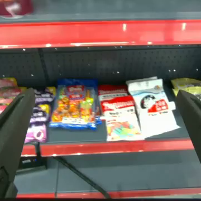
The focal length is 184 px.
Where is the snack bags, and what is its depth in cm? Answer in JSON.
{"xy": [76, 103], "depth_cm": 67.2}
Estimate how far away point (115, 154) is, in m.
0.978
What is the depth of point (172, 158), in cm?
96.9
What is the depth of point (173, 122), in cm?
63.5
